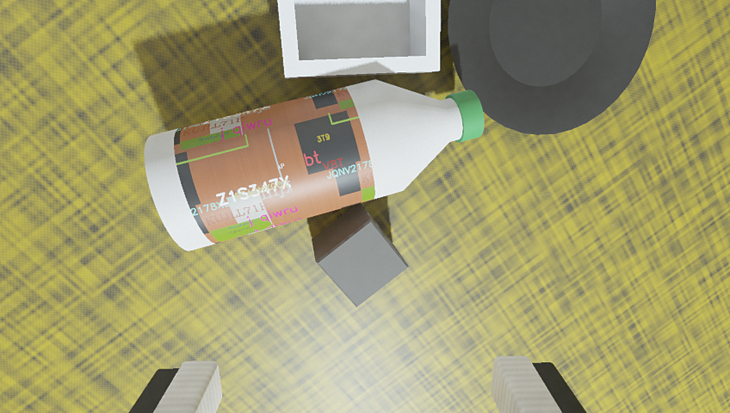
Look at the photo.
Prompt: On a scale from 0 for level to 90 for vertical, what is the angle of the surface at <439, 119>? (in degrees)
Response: 34

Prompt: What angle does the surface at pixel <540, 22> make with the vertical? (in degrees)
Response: 90

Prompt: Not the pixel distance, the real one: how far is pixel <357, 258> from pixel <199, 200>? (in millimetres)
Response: 101

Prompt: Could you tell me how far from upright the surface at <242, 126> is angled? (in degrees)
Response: 34

